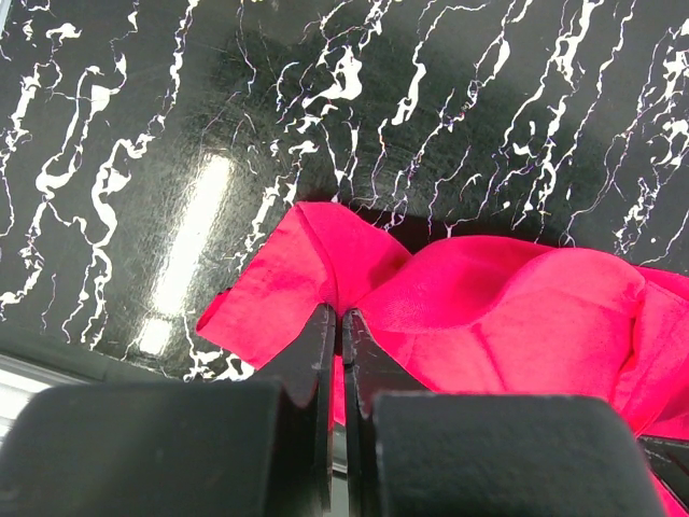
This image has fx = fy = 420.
Q1. Compare the depth of the spot at (139, 66) and the spot at (612, 387). Which is farther? Reply in plain English.
A1. Comparing how far the spot at (139, 66) and the spot at (612, 387) are from the camera, the farther is the spot at (612, 387).

Q2. i need the depth for the spot at (57, 99)
Reply in plain English.
A2. The camera's distance to the spot at (57, 99) comes out to 0.309 metres.

Q3. Distance of the spot at (5, 302) from the lens? Reply in plain English.
A3. Relative to the camera, the spot at (5, 302) sits at a depth of 0.333 metres.

Q4. Depth of the spot at (552, 108) from the viewer? Reply in plain English.
A4. The distance from the camera to the spot at (552, 108) is 0.356 metres.

Q5. The spot at (537, 100) is how far from the camera? Reply in plain English.
A5. By my estimate, the spot at (537, 100) is 0.353 metres from the camera.

Q6. What depth would a depth sensor at the camera report for the spot at (229, 166)? Reply in plain English.
A6. The depth of the spot at (229, 166) is 0.333 metres.

